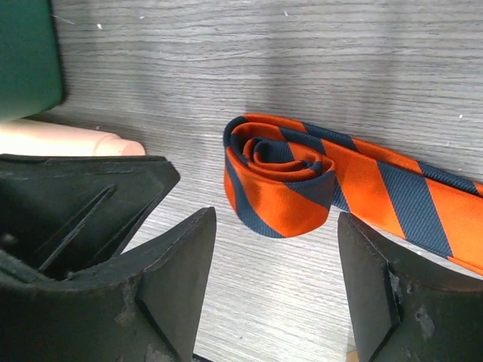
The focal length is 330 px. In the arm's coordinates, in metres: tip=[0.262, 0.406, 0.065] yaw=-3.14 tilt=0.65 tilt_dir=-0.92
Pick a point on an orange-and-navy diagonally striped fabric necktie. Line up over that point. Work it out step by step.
Orange-and-navy diagonally striped fabric necktie: pixel (302, 169)
Going straight down, the gripper lands at: (280, 213)
Gap right in the picture ≈ 0.003 m
Gap up in the picture ≈ 0.017 m
Picture right, in the arm's axes = (cos(yaw), sin(yaw)) = (cos(-3.14), sin(-3.14)) = (-1.000, -0.002)
Picture up, in the arm's axes = (-sin(yaw), cos(yaw)) = (0.002, -1.000)
Move = gap right · picture right + gap up · picture up = 0.003 · (-1.000, -0.002) + 0.017 · (0.002, -1.000) = (-0.003, -0.017) m
Goal = tip + move = (0.262, 0.406) + (-0.003, -0.017) = (0.259, 0.389) m
Length of the move = √((-0.003)² + (-0.017)²) = 0.017 m
Lined up already (within 0.02 m)? 0.017 < 0.02, so yes
